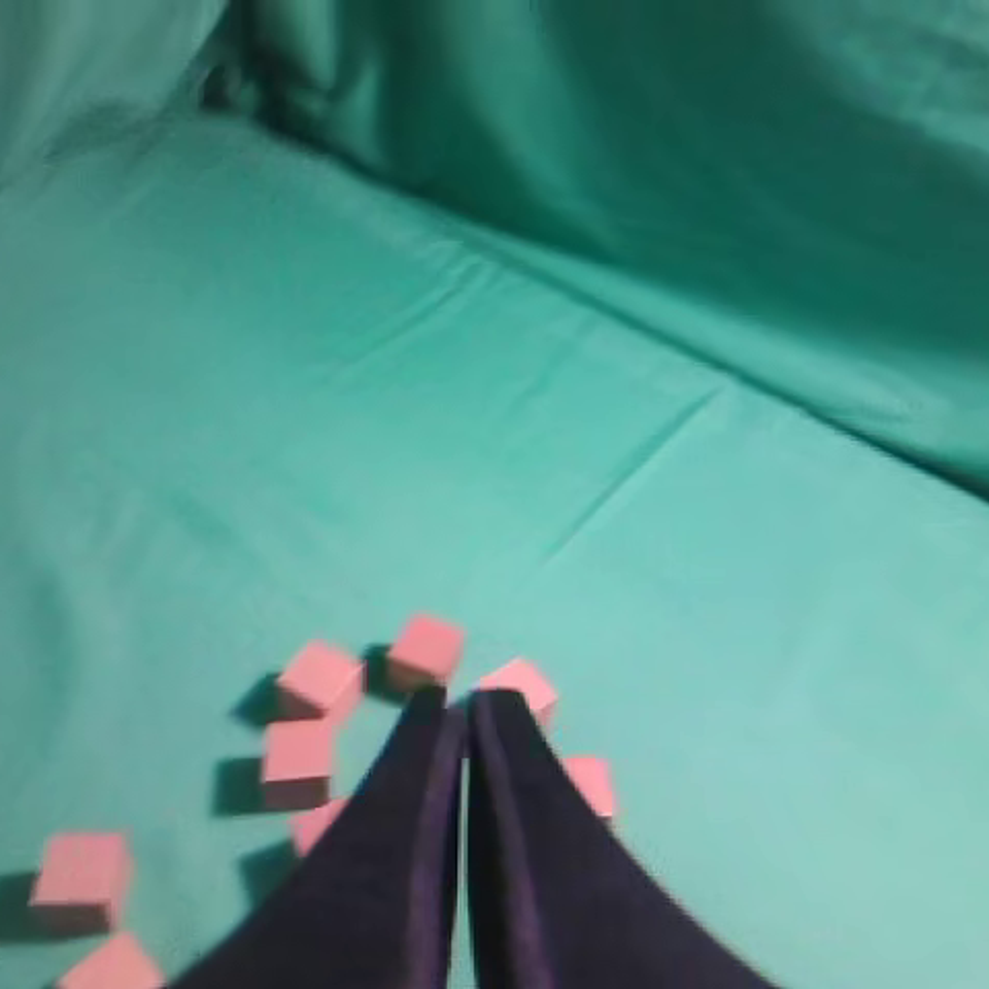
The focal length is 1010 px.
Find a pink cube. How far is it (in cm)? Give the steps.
Position in the image: (85, 874)
Edges: (81, 833), (81, 932)
Apparent span = 932 - 833 = 99 px
Real span ≈ 4.0 cm
Distance from the camera = focal length × real span / apparent span = 1010 × 4.0 / 99 = 40.8 cm
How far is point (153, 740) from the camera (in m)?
0.508
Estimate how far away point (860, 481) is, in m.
0.673
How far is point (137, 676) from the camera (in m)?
0.535
